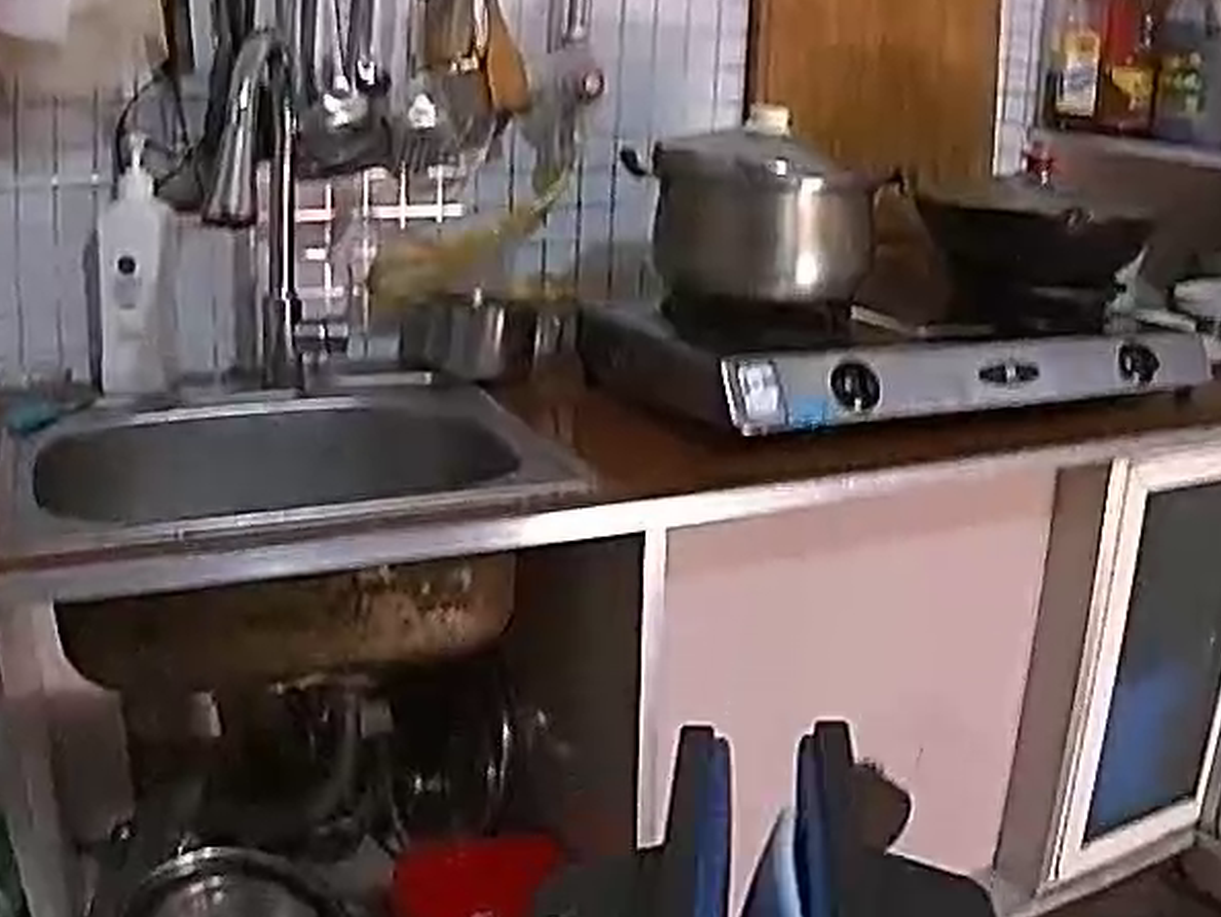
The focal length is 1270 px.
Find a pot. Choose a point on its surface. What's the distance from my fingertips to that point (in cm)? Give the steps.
Where the fingertips would meet: pixel (758, 785), depth ~ 13.1 cm
Pot: pixel (765, 216), depth ~ 129.5 cm
Forward = object depth - fingertip depth = 129.5 - 13.1 = 116.4 cm
Right of the fingertips ~ 0.6 cm
Down from the fingertips ~ -27.9 cm
Total distance = sqrt(forward**2 + right**2 + down**2) = sqrt(116.4**2 + 0.6**2 + (-27.9)**2) = 119.7 cm
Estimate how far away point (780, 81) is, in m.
1.676
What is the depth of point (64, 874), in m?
0.998
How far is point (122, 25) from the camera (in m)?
1.140
